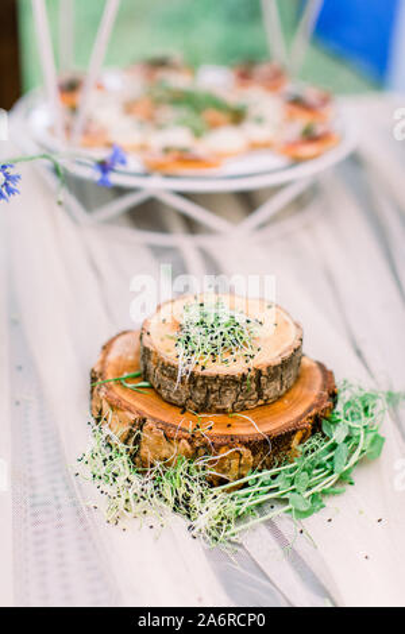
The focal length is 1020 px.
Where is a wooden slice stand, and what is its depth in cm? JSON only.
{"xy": [208, 430], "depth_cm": 68.0}
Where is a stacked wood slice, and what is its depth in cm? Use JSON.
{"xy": [213, 390], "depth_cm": 68.9}
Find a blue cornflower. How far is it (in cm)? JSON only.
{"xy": [110, 165], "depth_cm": 78.9}
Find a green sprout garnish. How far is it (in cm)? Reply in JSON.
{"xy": [213, 336], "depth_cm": 70.6}
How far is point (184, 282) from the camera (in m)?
0.937
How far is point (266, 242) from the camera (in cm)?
101.5
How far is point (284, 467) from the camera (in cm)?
68.2
